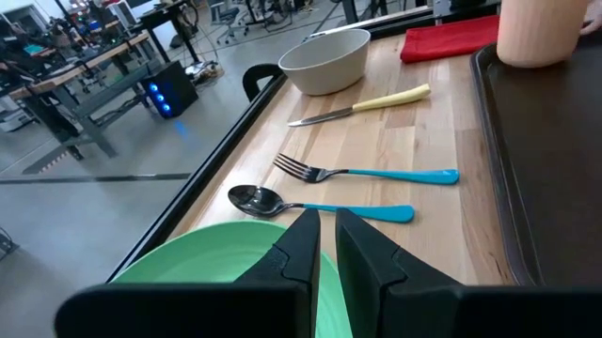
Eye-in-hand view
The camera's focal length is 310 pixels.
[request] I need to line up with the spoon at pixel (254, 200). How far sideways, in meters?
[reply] left by 0.06
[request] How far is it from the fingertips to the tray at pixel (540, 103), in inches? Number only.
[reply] 14
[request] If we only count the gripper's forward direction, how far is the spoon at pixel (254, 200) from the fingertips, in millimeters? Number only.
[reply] 206
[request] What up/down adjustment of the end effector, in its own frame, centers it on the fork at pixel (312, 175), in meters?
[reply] down by 0.07
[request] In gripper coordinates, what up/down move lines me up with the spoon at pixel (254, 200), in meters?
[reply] down by 0.09
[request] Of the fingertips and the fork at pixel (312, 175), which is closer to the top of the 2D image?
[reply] the fork at pixel (312, 175)
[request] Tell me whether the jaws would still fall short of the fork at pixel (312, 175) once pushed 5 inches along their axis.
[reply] yes
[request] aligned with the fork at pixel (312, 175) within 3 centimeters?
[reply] no
